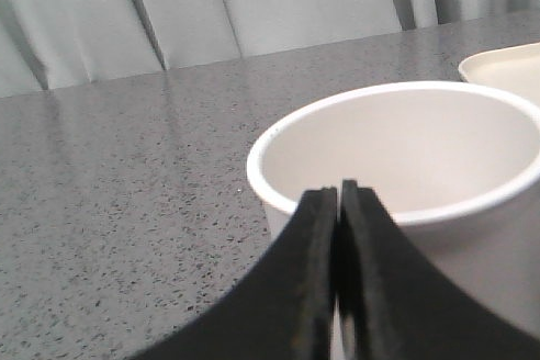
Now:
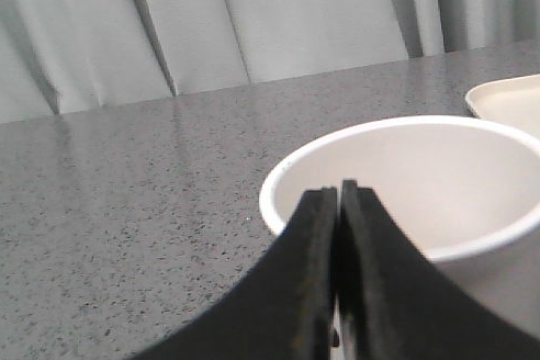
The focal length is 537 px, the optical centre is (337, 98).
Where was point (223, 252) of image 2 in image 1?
[214, 223]
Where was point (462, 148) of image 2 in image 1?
[453, 113]
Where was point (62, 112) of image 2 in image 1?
[51, 87]
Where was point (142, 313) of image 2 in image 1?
[133, 283]
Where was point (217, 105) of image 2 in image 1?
[208, 79]
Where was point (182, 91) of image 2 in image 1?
[173, 66]
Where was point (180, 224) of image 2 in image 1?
[171, 196]
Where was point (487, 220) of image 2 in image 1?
[478, 184]
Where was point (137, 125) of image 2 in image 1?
[127, 100]
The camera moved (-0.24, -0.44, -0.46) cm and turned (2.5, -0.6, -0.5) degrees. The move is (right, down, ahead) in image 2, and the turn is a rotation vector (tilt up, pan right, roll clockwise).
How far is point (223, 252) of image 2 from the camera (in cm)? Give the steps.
In image 1: (214, 223)
Lens distortion: small
Without the rotation = (214, 223) rotated by (-2.5, 0.6, 0.5) degrees = (217, 247)
Parallax in x = 217 − 223 = -6 px, too small to triangulate
Depth ≈ 30.7 cm
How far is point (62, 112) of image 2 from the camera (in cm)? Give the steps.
In image 1: (51, 87)
Lens distortion: small
Without the rotation = (51, 87) rotated by (-2.5, 0.6, 0.5) degrees = (58, 108)
Parallax in x = 58 − 62 = -4 px, too small to triangulate
Depth ≈ 64.5 cm
